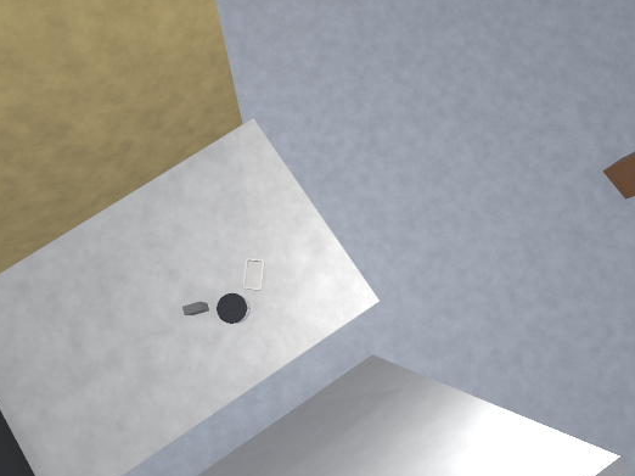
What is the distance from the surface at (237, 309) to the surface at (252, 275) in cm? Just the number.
14.3
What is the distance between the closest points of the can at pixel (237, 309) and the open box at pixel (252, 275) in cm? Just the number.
2.1
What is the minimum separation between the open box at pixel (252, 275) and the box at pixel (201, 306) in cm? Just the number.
10.7
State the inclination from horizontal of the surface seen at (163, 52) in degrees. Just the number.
90
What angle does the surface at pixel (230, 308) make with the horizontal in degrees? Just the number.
0
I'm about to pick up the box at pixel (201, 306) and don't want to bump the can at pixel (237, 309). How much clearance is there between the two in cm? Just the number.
3.8
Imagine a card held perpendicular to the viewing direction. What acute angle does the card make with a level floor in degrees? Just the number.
12
